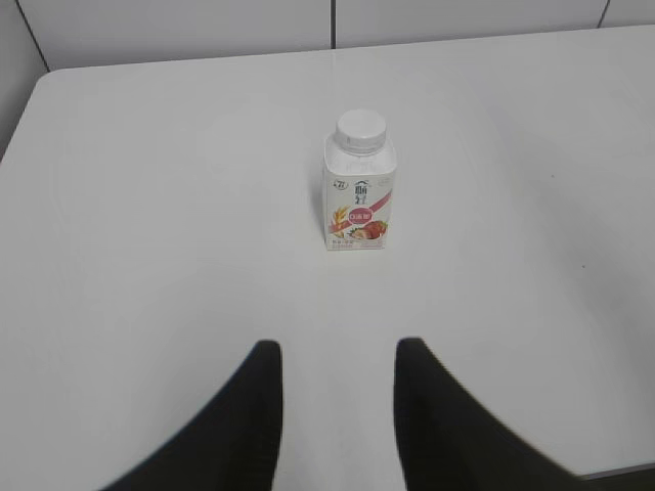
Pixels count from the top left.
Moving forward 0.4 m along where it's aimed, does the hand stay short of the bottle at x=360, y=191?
No

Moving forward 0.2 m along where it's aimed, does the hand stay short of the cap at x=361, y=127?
Yes

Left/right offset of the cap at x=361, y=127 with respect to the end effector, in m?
0.020 m to the right

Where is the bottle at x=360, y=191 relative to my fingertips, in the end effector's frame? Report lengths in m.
0.021 m to the right, 0.037 m down, 0.273 m forward

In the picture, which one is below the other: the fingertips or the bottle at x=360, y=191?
The fingertips

